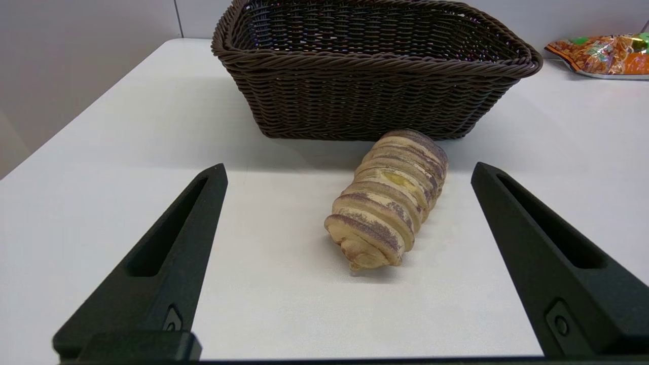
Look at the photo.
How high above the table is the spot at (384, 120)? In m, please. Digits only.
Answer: 0.033
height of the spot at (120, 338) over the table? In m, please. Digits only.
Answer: 0.139
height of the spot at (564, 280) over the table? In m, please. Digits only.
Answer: 0.135
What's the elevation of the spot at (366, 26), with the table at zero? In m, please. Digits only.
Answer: 0.076
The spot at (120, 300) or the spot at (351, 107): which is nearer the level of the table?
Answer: spot at (351, 107)
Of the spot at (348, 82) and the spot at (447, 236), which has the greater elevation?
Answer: spot at (348, 82)
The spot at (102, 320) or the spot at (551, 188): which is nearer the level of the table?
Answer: spot at (551, 188)
